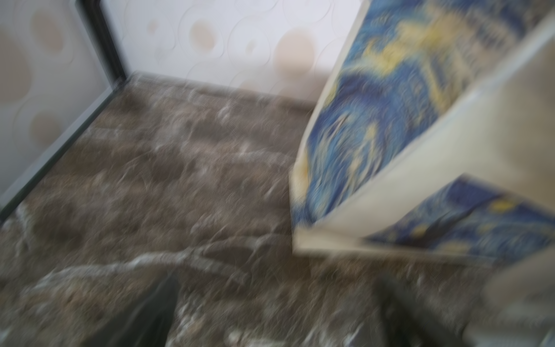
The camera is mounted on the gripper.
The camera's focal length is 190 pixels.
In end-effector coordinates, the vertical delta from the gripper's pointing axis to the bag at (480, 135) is 56 mm up.
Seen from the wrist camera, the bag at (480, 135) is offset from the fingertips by 118 mm right.
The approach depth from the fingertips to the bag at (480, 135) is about 46 mm.
